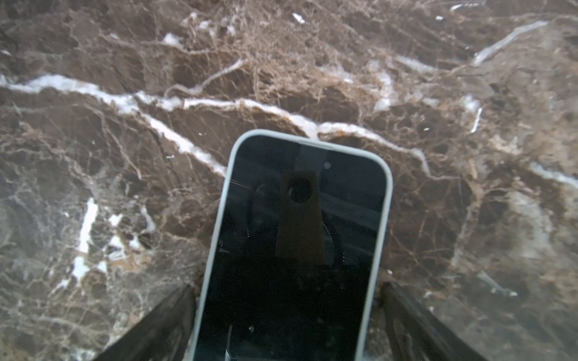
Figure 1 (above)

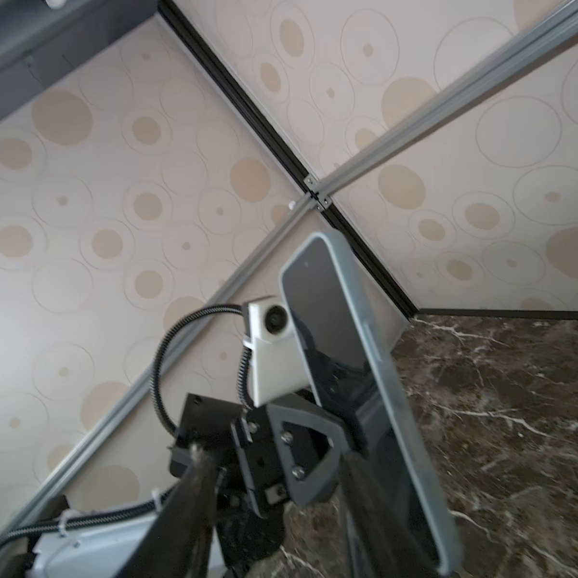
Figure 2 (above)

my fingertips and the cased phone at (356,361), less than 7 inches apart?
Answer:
yes
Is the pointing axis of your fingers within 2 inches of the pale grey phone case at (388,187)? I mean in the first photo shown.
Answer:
no
